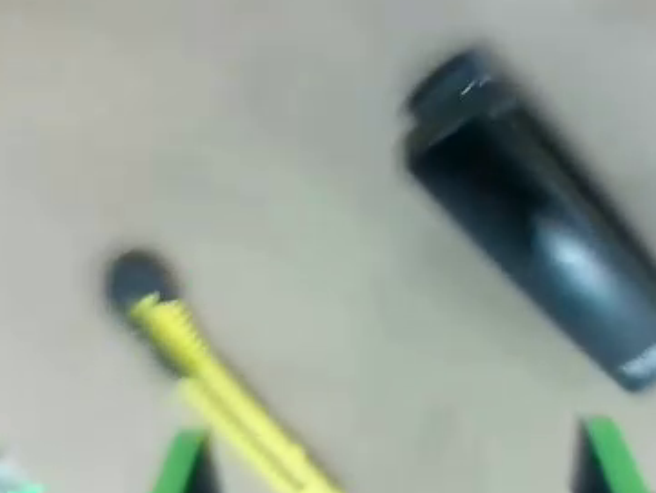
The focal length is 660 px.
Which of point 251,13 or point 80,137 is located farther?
point 80,137

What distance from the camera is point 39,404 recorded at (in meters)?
0.336

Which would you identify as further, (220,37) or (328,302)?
(328,302)

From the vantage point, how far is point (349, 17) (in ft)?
0.673

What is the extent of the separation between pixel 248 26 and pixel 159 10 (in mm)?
36

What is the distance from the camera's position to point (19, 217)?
0.284 m

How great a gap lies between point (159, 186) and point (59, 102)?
2.22 inches

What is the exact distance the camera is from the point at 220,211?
249 millimetres

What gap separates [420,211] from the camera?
0.740 ft

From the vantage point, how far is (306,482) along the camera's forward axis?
0.292 m

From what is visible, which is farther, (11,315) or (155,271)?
(11,315)

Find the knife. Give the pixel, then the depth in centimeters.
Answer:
(228, 399), 27.7 centimeters

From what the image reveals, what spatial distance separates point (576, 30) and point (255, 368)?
0.183 metres

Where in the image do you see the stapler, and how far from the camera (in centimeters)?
(546, 221), 16.4 centimeters

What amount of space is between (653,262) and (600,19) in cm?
8.5

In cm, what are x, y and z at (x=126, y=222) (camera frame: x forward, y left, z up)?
(26.5, 8.4, 1.0)

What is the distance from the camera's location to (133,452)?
327 millimetres

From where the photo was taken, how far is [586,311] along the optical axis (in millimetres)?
178

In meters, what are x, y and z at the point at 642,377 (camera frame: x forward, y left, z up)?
(0.189, -0.098, -0.042)
